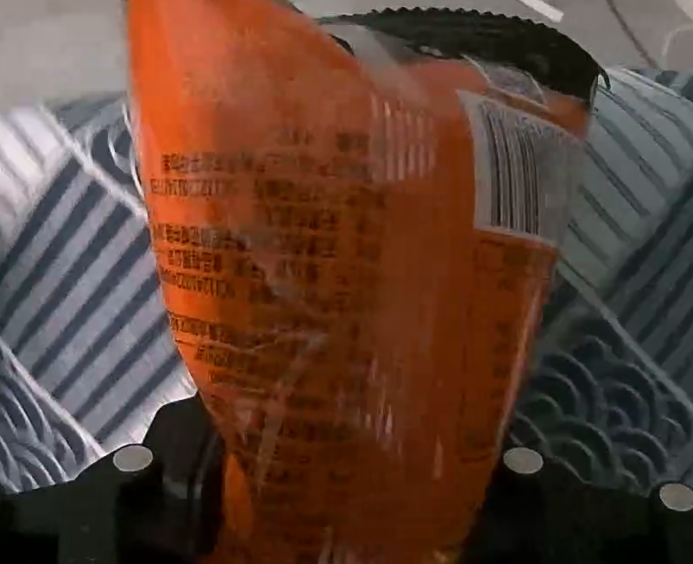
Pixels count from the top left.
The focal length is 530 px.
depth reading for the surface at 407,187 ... 6.9 cm.
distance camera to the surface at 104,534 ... 6.4 cm.
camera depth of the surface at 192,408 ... 9.5 cm.
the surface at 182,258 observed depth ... 6.8 cm.
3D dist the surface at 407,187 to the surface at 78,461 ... 15.4 cm.
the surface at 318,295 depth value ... 6.8 cm.
